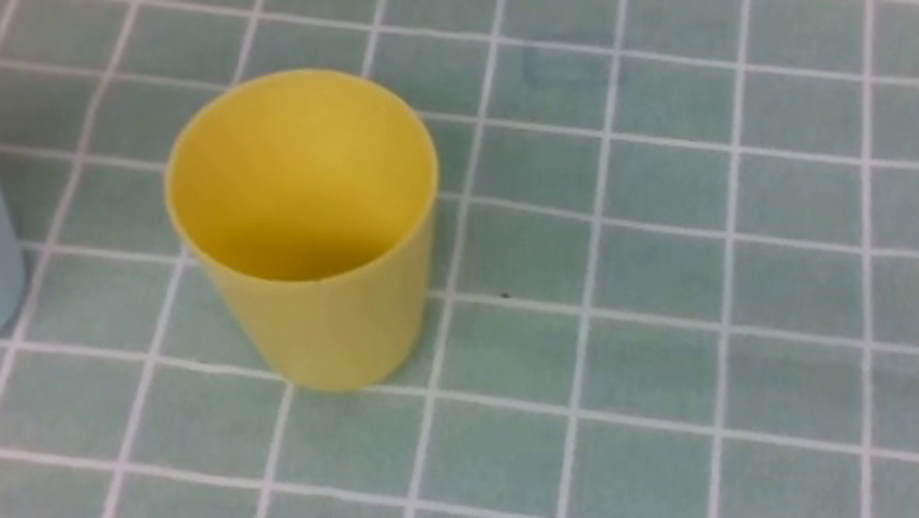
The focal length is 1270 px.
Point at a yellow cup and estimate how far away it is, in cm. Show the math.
Pixel: (309, 225)
Edges: (239, 87), (416, 348)
Apparent span = sqrt((416 - 239)^2 + (348 - 87)^2) = 315 px
Physical span: about 10.3 cm
Distance = focal length * physical span / apparent span = 1270 * 10.3 / 315 = 41.5 cm
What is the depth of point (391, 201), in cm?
41.8
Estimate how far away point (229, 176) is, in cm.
39.7
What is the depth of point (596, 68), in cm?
50.6
